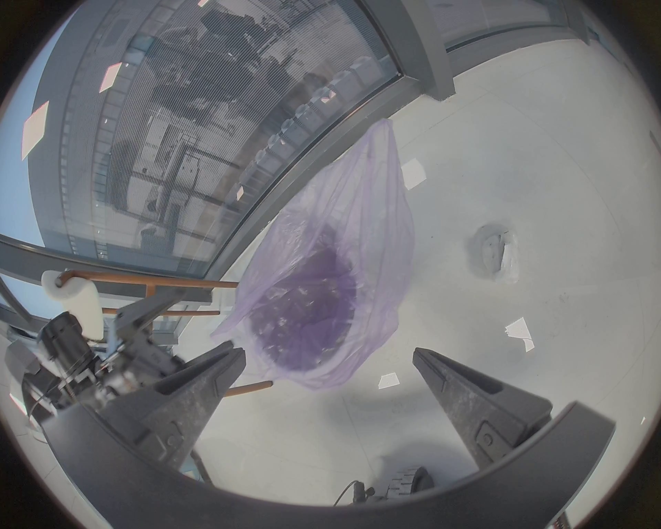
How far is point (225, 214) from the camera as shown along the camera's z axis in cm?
74.9

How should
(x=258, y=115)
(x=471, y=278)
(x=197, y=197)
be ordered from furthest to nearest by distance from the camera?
(x=197, y=197), (x=258, y=115), (x=471, y=278)

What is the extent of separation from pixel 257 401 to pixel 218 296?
0.63 meters

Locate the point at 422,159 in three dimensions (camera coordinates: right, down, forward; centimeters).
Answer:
(23.4, -26.8, 38.5)

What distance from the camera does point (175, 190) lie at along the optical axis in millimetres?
530

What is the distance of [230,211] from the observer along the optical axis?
2.449 ft

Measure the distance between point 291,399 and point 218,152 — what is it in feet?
2.87

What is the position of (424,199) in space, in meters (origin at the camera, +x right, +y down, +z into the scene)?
(0.217, -0.150, 0.371)

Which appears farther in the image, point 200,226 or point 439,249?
point 200,226

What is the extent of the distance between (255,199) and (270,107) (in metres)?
0.39

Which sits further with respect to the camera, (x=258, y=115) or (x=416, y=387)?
(x=258, y=115)

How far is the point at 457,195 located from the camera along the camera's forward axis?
326mm

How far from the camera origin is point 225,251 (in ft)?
2.79

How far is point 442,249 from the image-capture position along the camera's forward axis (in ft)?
1.10

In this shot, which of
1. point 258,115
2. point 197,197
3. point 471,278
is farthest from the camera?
point 197,197

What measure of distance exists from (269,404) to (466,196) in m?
0.91

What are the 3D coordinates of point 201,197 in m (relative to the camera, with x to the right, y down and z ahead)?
(-0.534, -0.278, 0.617)

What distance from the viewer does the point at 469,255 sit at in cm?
29.9

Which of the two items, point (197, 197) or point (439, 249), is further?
point (197, 197)

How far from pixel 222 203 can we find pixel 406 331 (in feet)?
2.71

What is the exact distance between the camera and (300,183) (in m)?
0.64

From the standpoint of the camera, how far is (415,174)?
0.39 meters

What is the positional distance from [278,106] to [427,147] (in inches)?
17.98
